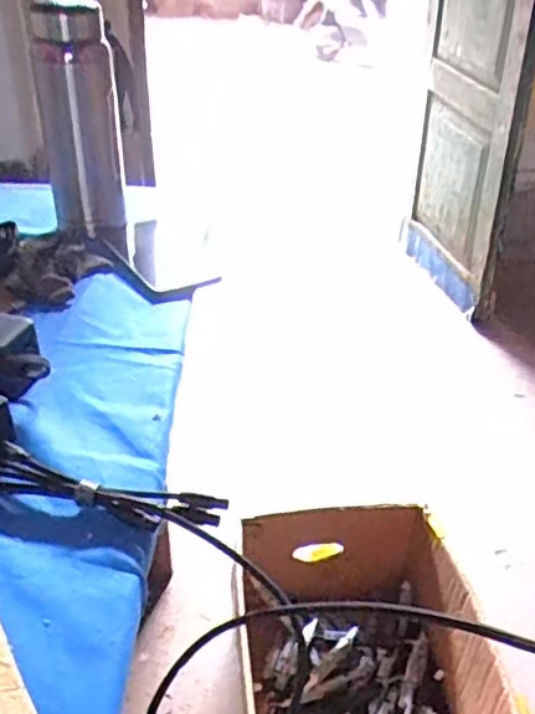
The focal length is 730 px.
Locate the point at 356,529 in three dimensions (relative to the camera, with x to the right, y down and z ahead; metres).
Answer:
(0.133, 0.258, 1.078)

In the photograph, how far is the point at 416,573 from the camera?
3.530 ft

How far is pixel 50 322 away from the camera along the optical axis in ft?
2.143

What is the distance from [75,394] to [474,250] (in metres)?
1.389

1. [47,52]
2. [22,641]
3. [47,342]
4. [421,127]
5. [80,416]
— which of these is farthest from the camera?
[421,127]

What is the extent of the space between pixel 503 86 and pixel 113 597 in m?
1.519

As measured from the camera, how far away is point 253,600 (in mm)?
1049

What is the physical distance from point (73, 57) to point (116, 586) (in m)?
0.544

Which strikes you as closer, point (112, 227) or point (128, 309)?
point (128, 309)

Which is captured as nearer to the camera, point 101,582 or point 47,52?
point 101,582

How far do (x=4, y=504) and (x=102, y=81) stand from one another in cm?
48.1

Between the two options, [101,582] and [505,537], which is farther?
[505,537]

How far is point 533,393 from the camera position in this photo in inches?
61.34

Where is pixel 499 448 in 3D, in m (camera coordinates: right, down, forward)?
(0.461, 0.183, 1.437)

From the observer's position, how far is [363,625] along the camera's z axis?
1.042 metres

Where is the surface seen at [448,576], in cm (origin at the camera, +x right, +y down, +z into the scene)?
(24.4, 29.5, 96.6)

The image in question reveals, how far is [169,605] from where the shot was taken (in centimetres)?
114.1

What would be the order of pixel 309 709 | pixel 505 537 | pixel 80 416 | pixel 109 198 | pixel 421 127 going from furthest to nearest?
pixel 421 127, pixel 505 537, pixel 309 709, pixel 109 198, pixel 80 416

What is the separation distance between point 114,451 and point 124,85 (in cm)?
45.6

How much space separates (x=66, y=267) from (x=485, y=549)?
876 millimetres

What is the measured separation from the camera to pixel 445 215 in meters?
1.858

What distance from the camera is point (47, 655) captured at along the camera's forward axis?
37.7 cm

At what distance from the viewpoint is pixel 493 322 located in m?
1.756
